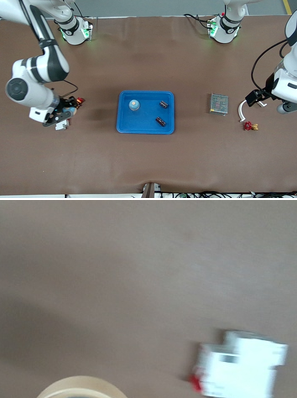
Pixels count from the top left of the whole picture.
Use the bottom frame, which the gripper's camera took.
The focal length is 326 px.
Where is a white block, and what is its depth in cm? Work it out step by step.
Location: (242, 375)
Opposite edges: (195, 363), (273, 381)
Span in pixels = √((273 − 195)² + (381 − 363)²) = 80 px
Real span ≈ 7.6 cm
Distance = focal length × real span ÷ span in pixels = 326 × 7.6 ÷ 80 = 31.0 cm
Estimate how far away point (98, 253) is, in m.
0.32
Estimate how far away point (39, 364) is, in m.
0.35
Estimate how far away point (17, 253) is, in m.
0.33
